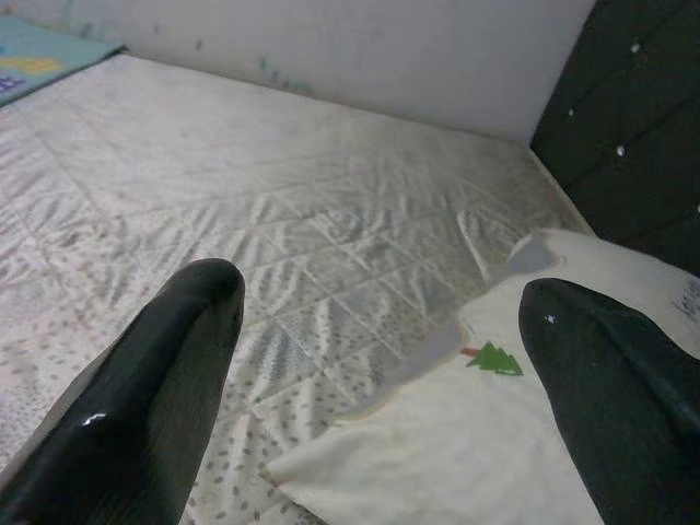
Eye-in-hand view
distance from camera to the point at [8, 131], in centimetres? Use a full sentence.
Relative to the camera, the point at [8, 131] sits at a depth of 79.5 centimetres.

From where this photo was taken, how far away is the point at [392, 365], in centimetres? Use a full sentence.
The point at [392, 365] is at a depth of 56.2 centimetres.

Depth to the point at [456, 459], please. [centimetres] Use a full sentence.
From the viewpoint of this photo, the point at [456, 459] is 34.0 centimetres away.

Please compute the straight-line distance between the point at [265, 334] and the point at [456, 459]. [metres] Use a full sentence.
The distance separating the point at [265, 334] and the point at [456, 459] is roughly 0.293 metres.

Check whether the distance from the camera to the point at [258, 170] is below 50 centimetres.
No

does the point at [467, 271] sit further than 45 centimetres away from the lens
Yes

